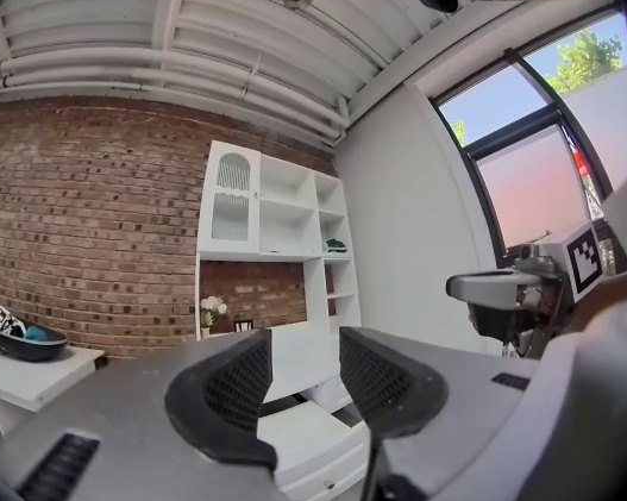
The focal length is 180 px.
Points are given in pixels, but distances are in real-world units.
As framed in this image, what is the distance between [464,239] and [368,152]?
1238 millimetres

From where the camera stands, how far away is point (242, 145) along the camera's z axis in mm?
1370

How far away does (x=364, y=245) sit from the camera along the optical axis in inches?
65.89

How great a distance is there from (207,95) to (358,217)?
1.804 meters

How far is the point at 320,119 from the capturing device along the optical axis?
1.638 metres

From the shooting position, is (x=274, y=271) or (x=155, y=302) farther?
(x=274, y=271)

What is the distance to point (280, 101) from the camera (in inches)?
53.35

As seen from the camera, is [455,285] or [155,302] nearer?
[455,285]

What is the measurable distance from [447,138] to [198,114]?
210.4 centimetres

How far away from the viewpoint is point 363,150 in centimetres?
171.8

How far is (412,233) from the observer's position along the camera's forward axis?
1.310 metres

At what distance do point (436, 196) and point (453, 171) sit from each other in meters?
0.226

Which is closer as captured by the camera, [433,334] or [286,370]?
[286,370]

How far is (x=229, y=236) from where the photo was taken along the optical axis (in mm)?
882

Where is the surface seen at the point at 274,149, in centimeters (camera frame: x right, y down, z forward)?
(-38.4, -99.2, 157.5)

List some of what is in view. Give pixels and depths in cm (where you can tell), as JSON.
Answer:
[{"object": "open drawer", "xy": [311, 448]}, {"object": "white bookcase", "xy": [275, 231], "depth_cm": 130.8}]

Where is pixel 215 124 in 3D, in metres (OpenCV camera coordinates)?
(-0.874, -1.120, 1.255)

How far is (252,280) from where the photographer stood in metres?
1.206
